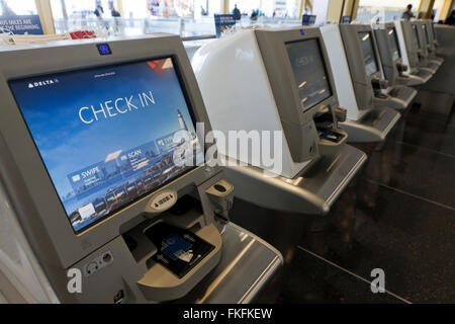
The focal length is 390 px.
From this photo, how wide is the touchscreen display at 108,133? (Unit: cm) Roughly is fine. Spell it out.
twenty-nine centimetres
